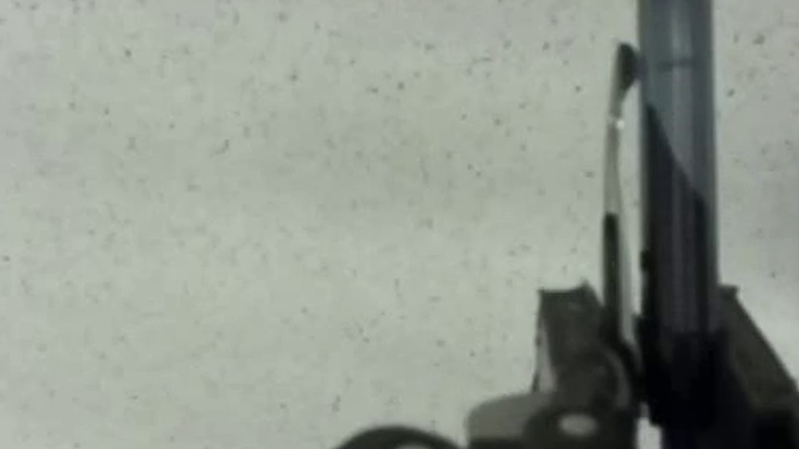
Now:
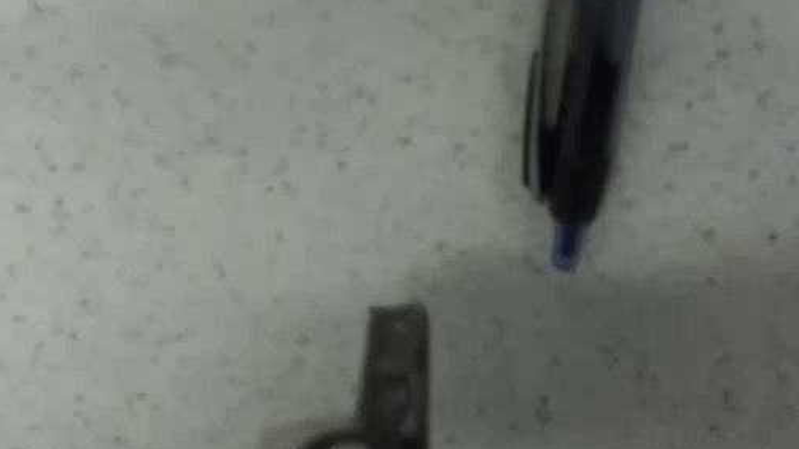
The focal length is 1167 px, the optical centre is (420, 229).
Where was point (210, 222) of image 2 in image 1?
[185, 261]
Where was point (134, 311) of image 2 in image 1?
[130, 292]
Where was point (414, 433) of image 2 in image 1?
on the gripper
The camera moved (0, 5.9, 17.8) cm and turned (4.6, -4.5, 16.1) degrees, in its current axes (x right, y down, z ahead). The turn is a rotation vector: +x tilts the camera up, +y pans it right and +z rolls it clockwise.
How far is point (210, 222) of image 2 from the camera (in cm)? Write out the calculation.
In image 1: (185, 261)
Lens distortion: small
With the camera's turn undone = (185, 261) rotated by (-4.6, 4.5, -16.1) degrees = (308, 404)
Parallax in y = 404 − 222 = 182 px
Pixels from centre = 404 − 229 = 175 px
Depth = (focal length × move down − pixels from centre × move ahead) ÷ parallax = (1167 × 5.9 − 175 × 17.8) ÷ 182 = (6885.3 − 3115) ÷ 182 = 3770.3 ÷ 182 = 20.7 cm
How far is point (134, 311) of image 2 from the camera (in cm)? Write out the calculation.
In image 1: (130, 292)
Lens distortion: small
With the camera's turn undone = (130, 292) rotated by (-4.6, 4.5, -16.1) degrees = (264, 449)
Parallax in y = 449 − 311 = 138 px
Pixels from centre = 449 − 229 = 220 px
Depth = (focal length × move down − pixels from centre × move ahead) ÷ parallax = (1167 × 5.9 − 220 × 17.8) ÷ 138 = (6885.3 − 3916) ÷ 138 = 2969.3 ÷ 138 = 21.5 cm
